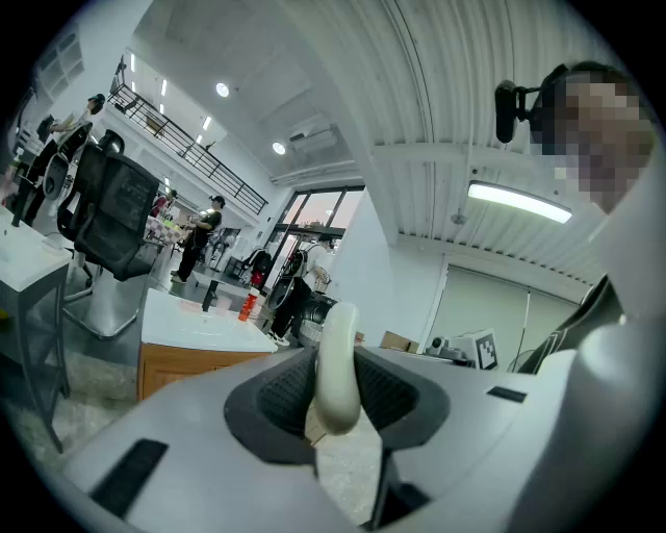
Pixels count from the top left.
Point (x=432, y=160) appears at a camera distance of 1.30 m.
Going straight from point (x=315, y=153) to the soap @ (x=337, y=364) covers 6.51 m.
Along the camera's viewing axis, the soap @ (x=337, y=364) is 0.10 m out.
